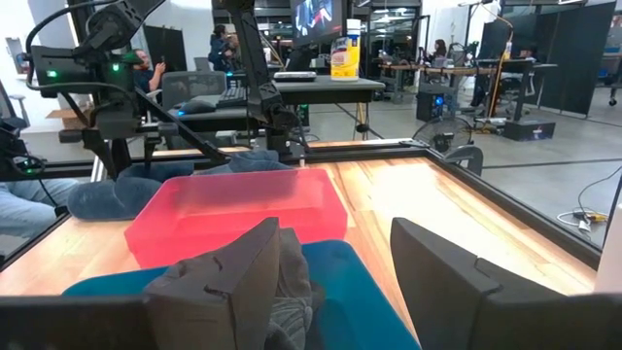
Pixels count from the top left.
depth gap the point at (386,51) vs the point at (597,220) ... 303 cm
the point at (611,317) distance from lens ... 4 cm
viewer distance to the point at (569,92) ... 450 cm
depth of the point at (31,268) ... 40 cm
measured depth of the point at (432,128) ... 323 cm
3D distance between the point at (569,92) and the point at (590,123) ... 54 cm
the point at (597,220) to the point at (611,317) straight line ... 277 cm
